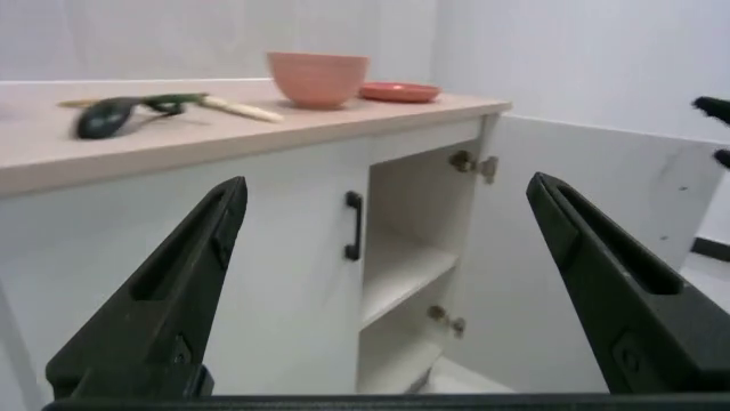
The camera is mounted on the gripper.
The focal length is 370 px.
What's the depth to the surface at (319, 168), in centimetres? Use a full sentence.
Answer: The distance from the camera to the surface at (319, 168) is 45.7 centimetres.
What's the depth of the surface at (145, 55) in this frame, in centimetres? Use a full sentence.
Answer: From the viewpoint of this photo, the surface at (145, 55) is 79.5 centimetres away.
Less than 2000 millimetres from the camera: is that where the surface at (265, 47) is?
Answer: yes
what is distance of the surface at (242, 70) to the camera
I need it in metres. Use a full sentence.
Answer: From where the picture was taken, the surface at (242, 70) is about 0.965 metres away.
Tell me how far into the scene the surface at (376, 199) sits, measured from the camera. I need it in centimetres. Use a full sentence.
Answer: The surface at (376, 199) appears at a camera distance of 100.1 centimetres.
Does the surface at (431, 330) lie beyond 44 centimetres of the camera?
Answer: yes
